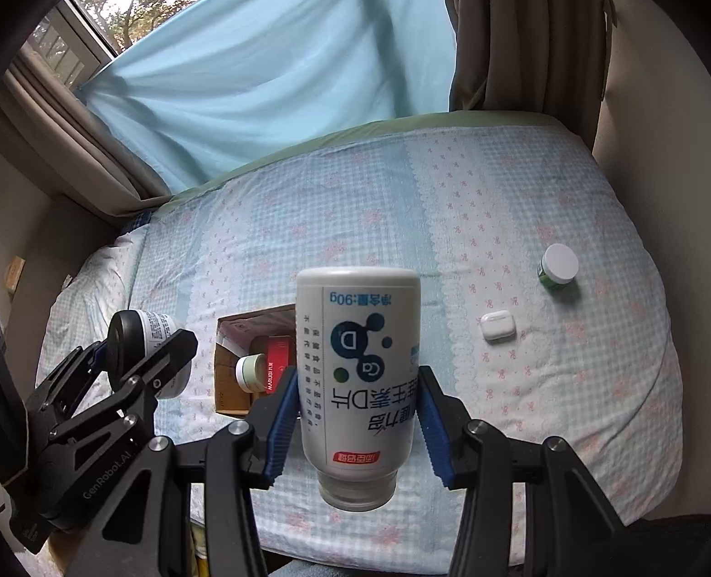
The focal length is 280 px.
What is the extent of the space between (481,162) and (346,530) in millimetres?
792

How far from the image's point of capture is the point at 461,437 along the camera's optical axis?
69 millimetres

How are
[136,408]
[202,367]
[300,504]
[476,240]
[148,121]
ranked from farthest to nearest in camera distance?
[148,121]
[202,367]
[476,240]
[300,504]
[136,408]

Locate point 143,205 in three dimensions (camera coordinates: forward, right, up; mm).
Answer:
(875, -876, 358)

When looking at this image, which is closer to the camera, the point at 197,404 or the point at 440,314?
the point at 440,314

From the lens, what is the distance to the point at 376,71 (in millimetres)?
713

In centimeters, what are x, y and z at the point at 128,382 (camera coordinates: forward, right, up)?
(9.6, -11.1, -4.4)

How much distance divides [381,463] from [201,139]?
1232 millimetres

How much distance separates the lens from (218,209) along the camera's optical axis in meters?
0.746

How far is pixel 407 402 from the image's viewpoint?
9.0 centimetres

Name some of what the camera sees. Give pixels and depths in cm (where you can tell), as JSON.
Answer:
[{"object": "white lid", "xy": [557, 267], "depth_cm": 37.2}, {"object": "checked bedspread", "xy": [514, 220], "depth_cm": 47.8}, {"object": "small white-lidded jar", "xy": [250, 372], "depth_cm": 43.6}, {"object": "white earbud case", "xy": [495, 326], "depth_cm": 40.6}, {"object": "white supplement bottle", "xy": [356, 370], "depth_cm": 8.3}, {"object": "red packet", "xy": [278, 365]}]

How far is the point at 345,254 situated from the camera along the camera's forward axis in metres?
0.553

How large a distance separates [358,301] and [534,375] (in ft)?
1.416

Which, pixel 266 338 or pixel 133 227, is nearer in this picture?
pixel 266 338

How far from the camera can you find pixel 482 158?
55.4 centimetres

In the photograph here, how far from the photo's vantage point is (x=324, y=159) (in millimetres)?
686

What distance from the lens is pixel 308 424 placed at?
0.094 metres

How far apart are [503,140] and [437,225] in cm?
32.7
